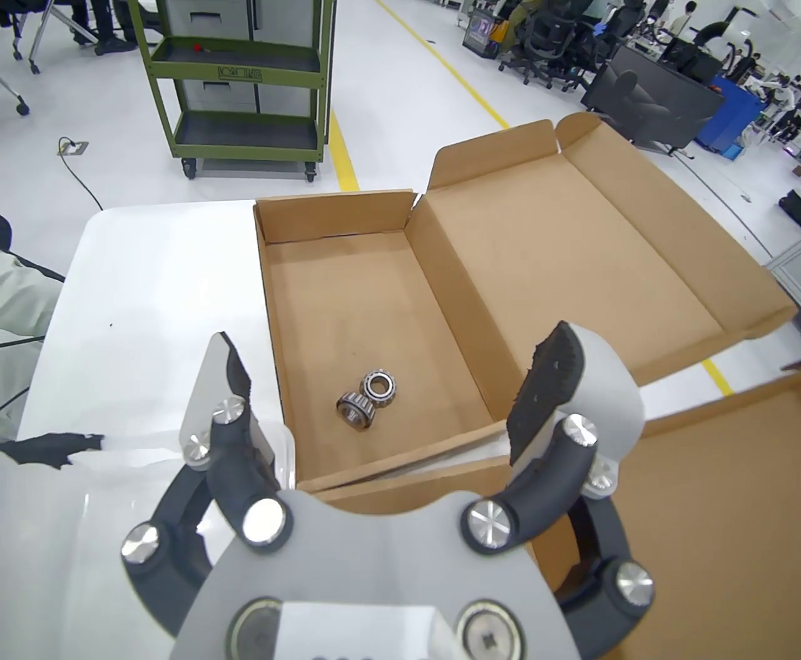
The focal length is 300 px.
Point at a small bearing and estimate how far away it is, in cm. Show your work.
Location: (379, 388)
Opposite edges: (366, 374), (392, 400)
Span in pixels = sqrt((392 - 366)^2 + (400 - 374)^2) = 37 px
Physical span ≈ 3.5 cm
Depth = focal length * physical span / span in pixels = 300 * 3.5 / 37 = 28.4 cm
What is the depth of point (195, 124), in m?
1.274
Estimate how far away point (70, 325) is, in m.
0.300
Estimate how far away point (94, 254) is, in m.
0.351
